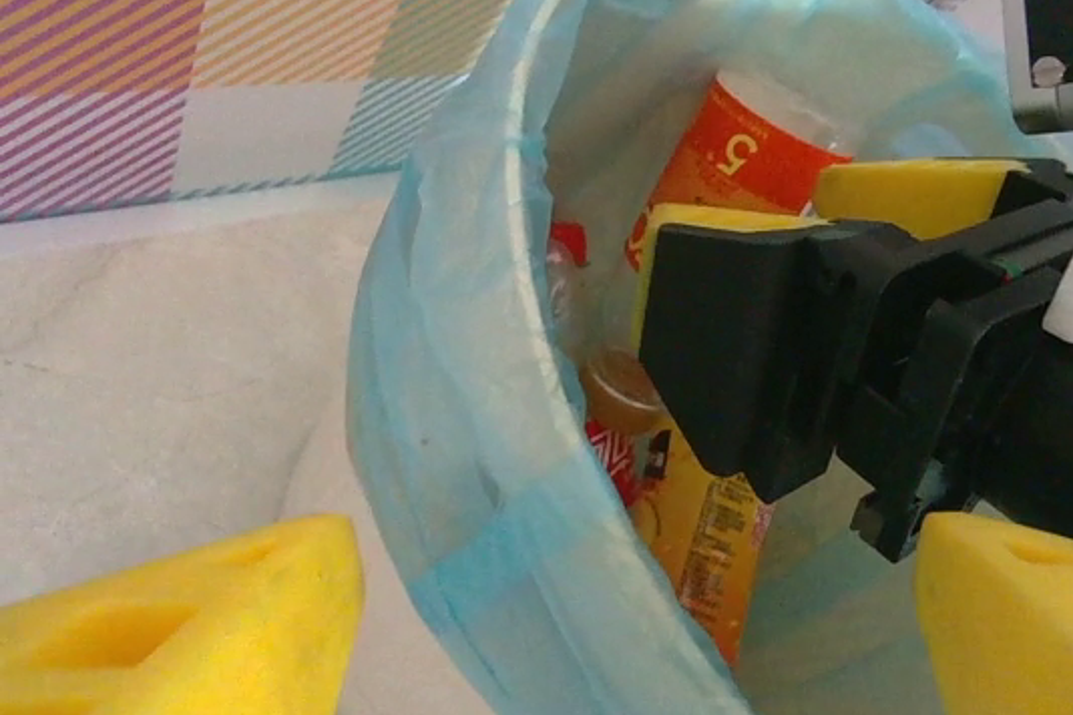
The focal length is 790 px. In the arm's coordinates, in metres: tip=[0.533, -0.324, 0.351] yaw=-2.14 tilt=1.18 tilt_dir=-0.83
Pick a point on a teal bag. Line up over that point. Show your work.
Teal bag: pixel (453, 376)
Spot straight below the gripper: (453, 644)
Gap right in the image ≈ -0.014 m
Gap up in the image ≈ 0.037 m
Image right, in the arm's axes = (cos(yaw), sin(yaw)) = (cos(-2.14), sin(-2.14)) = (-0.539, -0.842)
Image up, in the arm's axes = (-sin(yaw), cos(yaw)) = (0.842, -0.539)
Move = gap right × image right + gap up × image up = -0.014 × (-0.539, -0.842) + 0.037 × (0.842, -0.539) = (0.039, -0.008) m
Target = tip + move = (0.533, -0.324) + (0.039, -0.008) = (0.572, -0.332) m
Length of the move = √(0.039² + (-0.008)²) = 0.040 m
Lined up before moving (within 0.02 m)? 0.040 ≥ 0.02, so no
